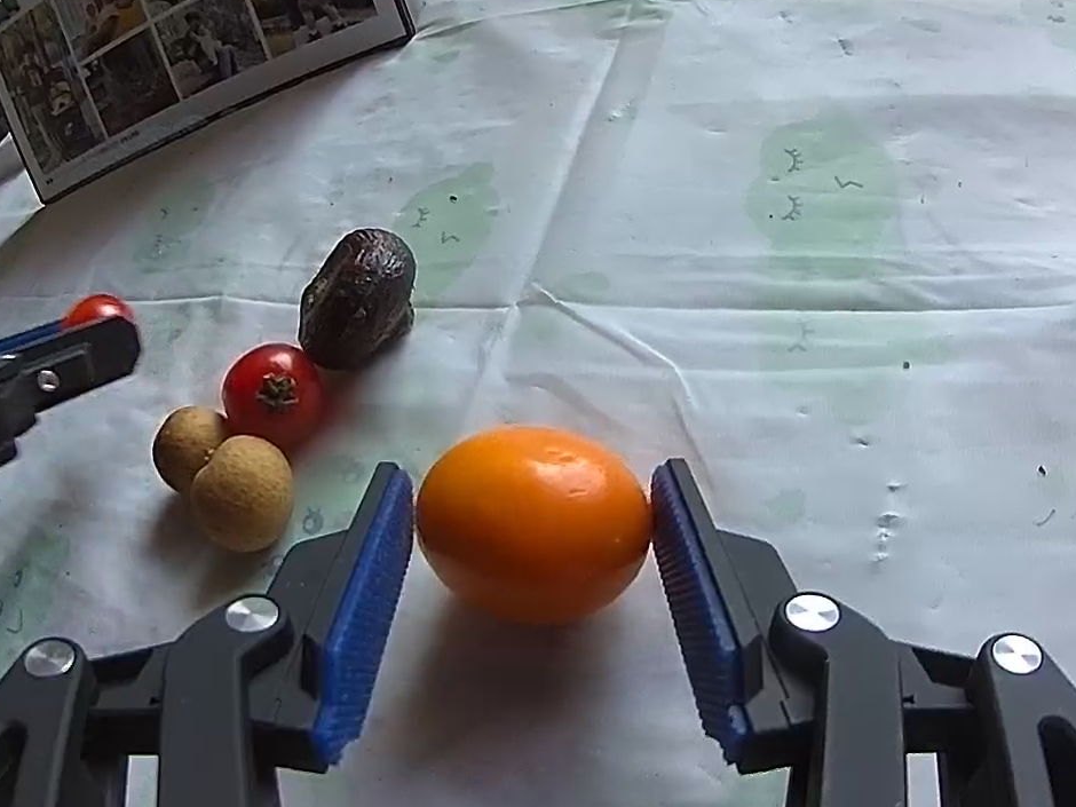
depth from camera for the big orange fruit
(in centimetres)
10.7
I'm about to grab the big orange fruit. How wide is it in centimetres?
4.0
